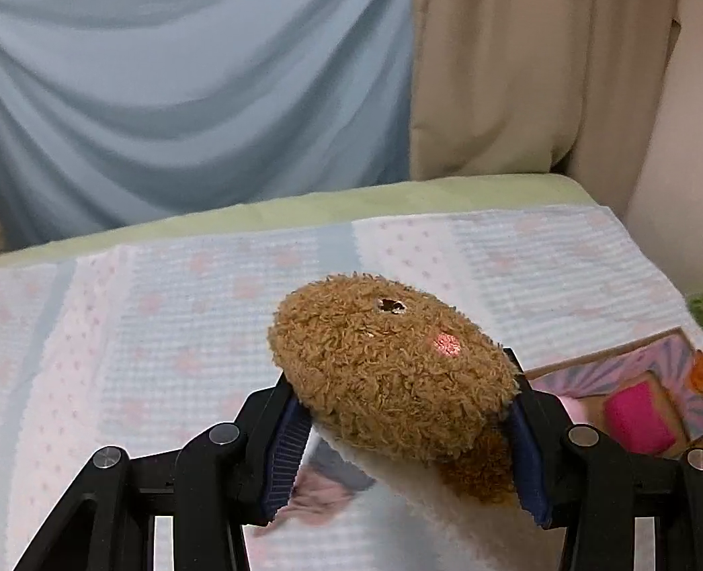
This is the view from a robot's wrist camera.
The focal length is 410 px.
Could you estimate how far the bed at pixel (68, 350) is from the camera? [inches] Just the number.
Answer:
25.1
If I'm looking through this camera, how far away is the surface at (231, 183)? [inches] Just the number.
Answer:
37.6
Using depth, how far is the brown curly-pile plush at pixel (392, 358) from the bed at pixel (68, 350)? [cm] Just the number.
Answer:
77.8
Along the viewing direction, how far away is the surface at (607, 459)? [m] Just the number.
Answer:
0.065
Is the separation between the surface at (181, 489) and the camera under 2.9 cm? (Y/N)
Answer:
N.
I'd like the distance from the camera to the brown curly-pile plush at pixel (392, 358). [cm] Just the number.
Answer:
10.0
